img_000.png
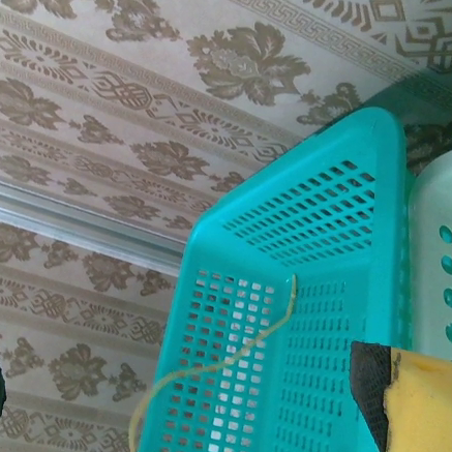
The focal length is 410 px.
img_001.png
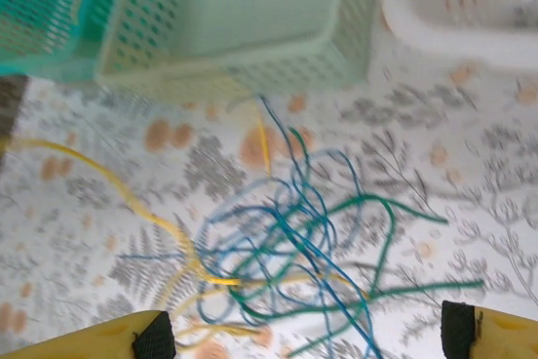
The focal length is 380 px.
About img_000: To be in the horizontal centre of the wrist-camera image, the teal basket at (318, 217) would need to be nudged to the left.
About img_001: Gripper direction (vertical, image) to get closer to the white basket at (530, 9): up.
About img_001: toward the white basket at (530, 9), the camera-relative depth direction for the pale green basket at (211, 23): closer
